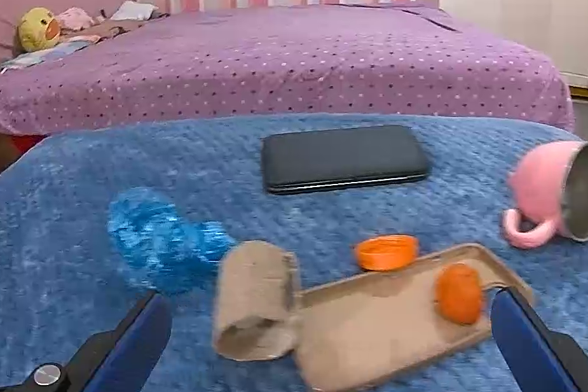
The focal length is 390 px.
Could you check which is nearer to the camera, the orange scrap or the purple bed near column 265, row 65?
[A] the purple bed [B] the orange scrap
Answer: [B] the orange scrap
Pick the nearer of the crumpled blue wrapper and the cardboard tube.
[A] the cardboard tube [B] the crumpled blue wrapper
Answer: [A] the cardboard tube
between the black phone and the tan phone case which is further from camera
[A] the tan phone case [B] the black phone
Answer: [B] the black phone
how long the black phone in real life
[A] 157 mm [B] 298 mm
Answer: [A] 157 mm
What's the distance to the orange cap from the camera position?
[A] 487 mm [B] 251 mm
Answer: [B] 251 mm
